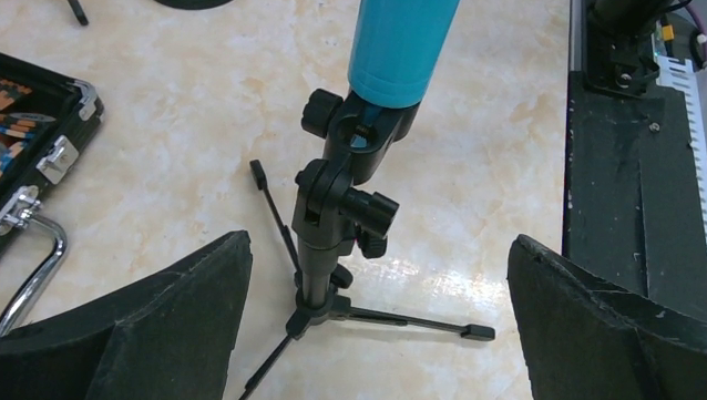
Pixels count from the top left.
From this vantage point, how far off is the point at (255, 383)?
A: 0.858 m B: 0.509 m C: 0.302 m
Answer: C: 0.302 m
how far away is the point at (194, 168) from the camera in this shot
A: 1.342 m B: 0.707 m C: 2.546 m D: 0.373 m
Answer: D: 0.373 m
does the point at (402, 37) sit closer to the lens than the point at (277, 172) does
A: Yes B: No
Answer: A: Yes
